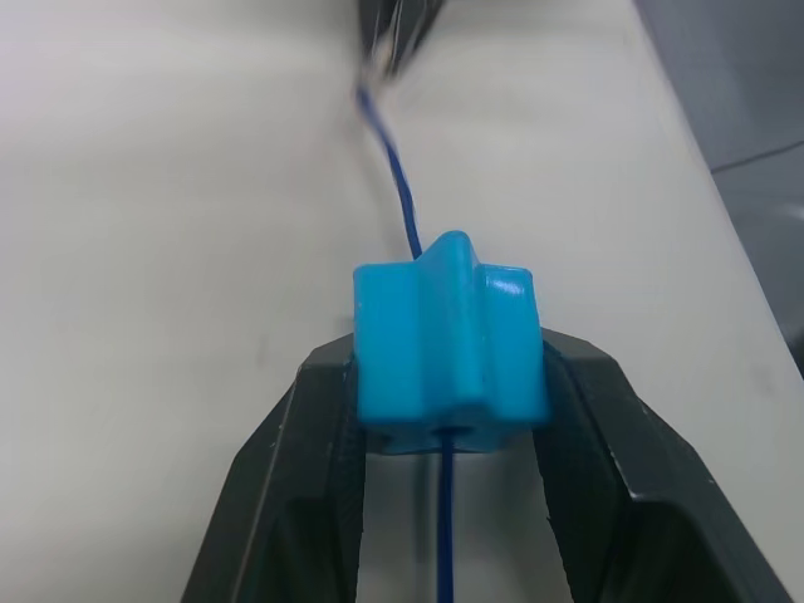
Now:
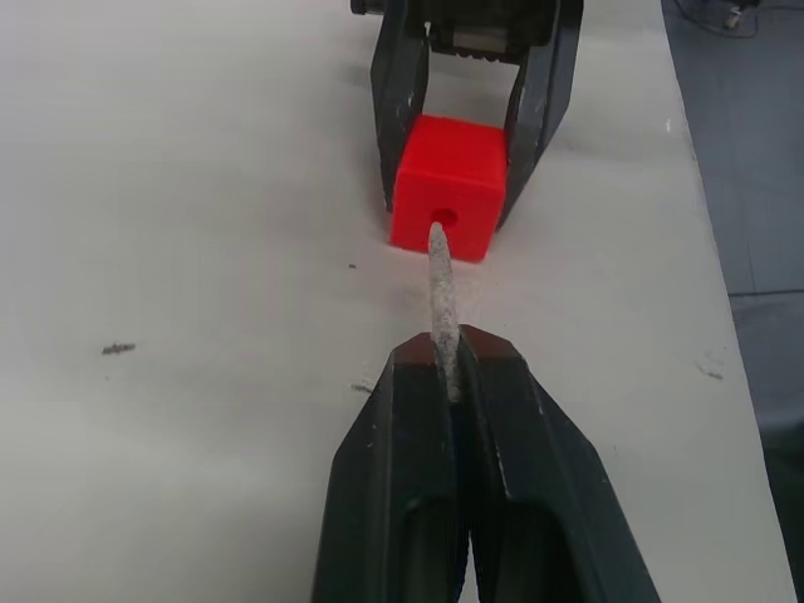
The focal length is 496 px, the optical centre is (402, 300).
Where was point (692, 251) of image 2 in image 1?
[679, 159]
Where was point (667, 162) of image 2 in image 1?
[626, 55]
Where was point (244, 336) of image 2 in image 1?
[154, 401]
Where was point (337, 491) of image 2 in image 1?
on the gripper
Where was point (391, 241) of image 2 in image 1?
moved
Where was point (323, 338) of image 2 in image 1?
[259, 379]
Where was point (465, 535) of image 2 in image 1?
on the gripper
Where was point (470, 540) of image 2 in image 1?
on the gripper
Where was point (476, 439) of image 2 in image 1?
on the gripper
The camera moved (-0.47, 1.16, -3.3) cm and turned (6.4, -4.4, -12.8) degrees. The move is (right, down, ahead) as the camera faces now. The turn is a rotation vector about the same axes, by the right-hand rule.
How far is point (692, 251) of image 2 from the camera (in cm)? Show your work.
Same point in image 1: (679, 159)
Lens distortion: small
With the camera's turn undone = (679, 159) rotated by (-6.4, 4.4, 12.8) degrees = (745, 282)
Shift in x = 745 - 692 = 53 px
Pixels from centre = 745 - 402 = 343 px
Depth = (focal length * move right - pixels from centre * move ahead) / shift = (496 * (-0.47) - 343 * (-3.3)) / 53 = (-233.12 - (-1131.9)) / 53 = 898.78 / 53 = 17.0 cm
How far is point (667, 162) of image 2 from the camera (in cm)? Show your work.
Same point in image 1: (626, 55)
Lens distortion: small
With the camera's turn undone = (626, 55) rotated by (-6.4, 4.4, 12.8) degrees = (706, 170)
Shift in x = 706 - 667 = 39 px
Pixels from centre = 706 - 402 = 304 px
Depth = (focal length * move right - pixels from centre * move ahead) / shift = (496 * (-0.47) - 304 * (-3.3)) / 39 = (-233.12 - (-1003.2)) / 39 = 770.08 / 39 = 19.7 cm
